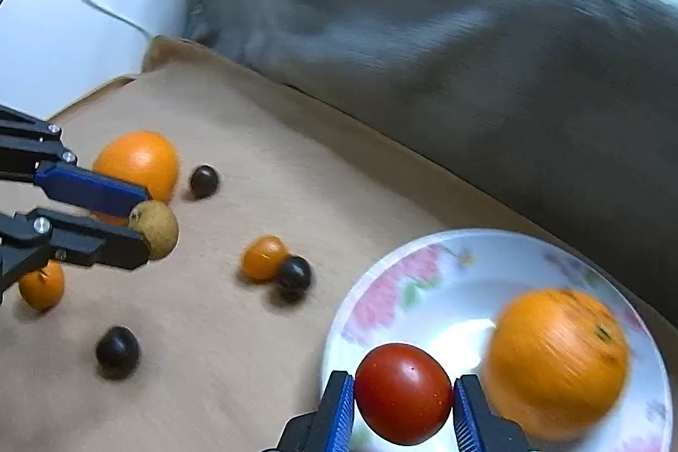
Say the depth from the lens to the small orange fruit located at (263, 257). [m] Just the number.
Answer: 0.221
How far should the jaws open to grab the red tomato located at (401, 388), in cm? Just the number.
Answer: 3.1
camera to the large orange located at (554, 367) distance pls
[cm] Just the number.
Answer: 15.3
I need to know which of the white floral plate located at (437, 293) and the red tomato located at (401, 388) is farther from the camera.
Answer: white floral plate
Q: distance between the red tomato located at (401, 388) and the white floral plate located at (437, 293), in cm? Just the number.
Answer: 10.7
